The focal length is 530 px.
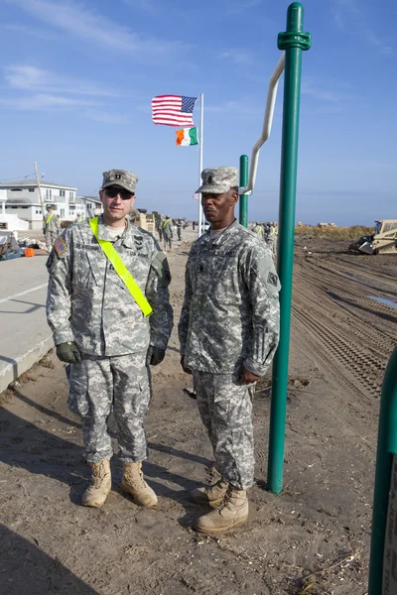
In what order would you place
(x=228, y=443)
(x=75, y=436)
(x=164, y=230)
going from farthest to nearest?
(x=164, y=230), (x=75, y=436), (x=228, y=443)

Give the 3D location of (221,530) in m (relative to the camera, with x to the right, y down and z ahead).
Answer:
(0.13, 1.31, 3.00)

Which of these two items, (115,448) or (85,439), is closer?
(85,439)

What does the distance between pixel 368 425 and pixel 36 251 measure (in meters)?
19.2

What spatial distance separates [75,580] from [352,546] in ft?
4.80

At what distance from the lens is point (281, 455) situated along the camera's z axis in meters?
3.43

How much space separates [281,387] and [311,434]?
138 centimetres

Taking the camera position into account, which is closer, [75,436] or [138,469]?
[138,469]

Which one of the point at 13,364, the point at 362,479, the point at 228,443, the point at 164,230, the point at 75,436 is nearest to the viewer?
the point at 228,443

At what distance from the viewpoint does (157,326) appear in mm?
3455

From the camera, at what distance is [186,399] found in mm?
5562

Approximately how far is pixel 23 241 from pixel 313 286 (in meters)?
12.0

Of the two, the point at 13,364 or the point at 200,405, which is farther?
the point at 13,364

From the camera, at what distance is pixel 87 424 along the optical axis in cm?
340

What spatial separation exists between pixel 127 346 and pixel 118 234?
0.70m

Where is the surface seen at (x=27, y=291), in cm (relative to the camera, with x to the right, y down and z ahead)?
(-354, -13, 1102)

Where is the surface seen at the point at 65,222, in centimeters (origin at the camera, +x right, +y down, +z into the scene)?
(-891, -500, 3553)

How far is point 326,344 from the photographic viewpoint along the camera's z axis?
8352 mm

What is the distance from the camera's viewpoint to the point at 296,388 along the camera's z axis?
5.89 metres

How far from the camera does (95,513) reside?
3.24m

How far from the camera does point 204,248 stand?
10.2ft

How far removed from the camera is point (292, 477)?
3693 mm

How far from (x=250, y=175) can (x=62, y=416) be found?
2.83 meters
